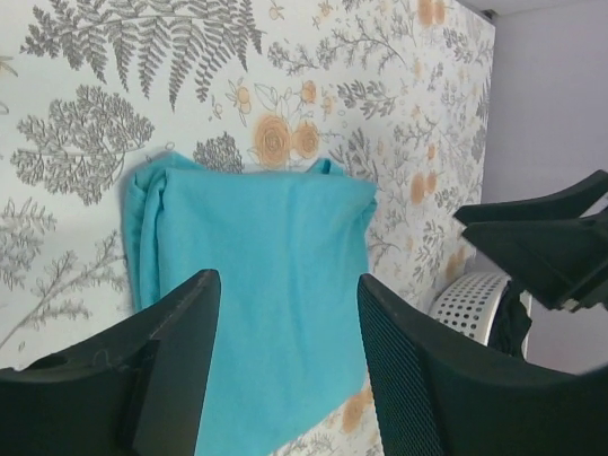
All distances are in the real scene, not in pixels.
**Question:** How far is the spot at (498, 141) located from the spot at (232, 316)?
**Answer:** ~61.5 cm

**Question:** How far is the spot at (377, 244) located from the spot at (501, 59)?
**Answer:** ~44.3 cm

**Question:** How far is the spot at (553, 152) located from the spot at (465, 200)?
**Answer:** ~16.2 cm

